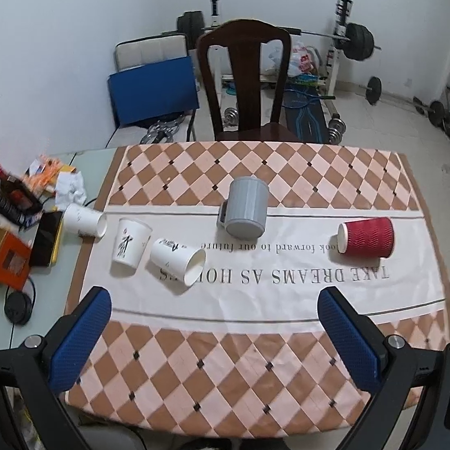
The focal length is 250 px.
If my eyes are on the white paper cup at pixel 182,261 and I'm where the camera is, should I glance right or left to spot the red ribbed paper cup at pixel 368,239? Answer in JSON.
=> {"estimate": "right"}
If the frame were rotated by two half-turns, where would the red ribbed paper cup at pixel 368,239 sit relative to the grey cup at pixel 243,213, left or right? Answer in JSON.
=> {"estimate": "right"}
